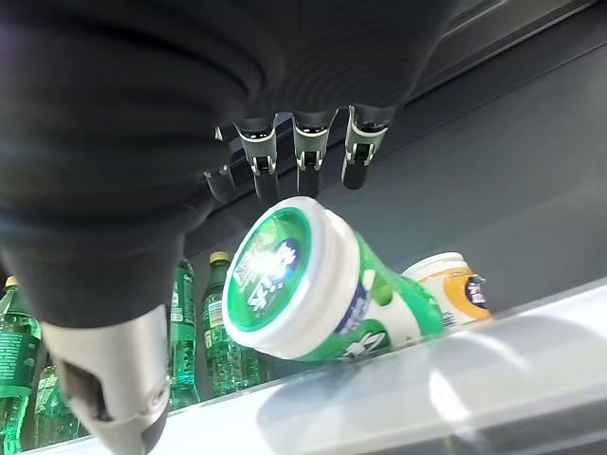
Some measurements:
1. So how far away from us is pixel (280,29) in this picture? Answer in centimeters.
Estimated at 5.5cm.
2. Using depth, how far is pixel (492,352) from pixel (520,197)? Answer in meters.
Close to 0.394m.
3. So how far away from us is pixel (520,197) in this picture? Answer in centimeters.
Close to 38.8cm.
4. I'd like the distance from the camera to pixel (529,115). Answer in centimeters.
Roughly 39.3cm from the viewpoint.
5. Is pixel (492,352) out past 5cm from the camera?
yep
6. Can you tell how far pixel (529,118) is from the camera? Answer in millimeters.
It's roughly 392mm from the lens.
